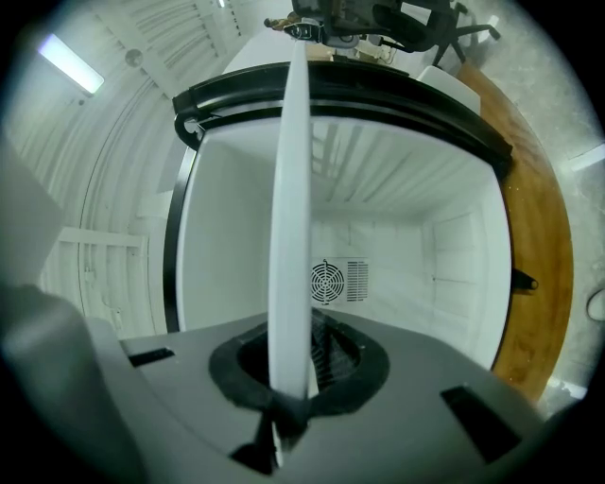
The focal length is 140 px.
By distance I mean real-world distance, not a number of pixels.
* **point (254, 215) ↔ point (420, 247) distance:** 39.1 centimetres
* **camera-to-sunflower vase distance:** Not found
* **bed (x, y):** Not visible
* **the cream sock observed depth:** Not visible
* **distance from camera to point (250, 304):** 22.9 centimetres
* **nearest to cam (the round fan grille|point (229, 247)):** Point (229, 247)
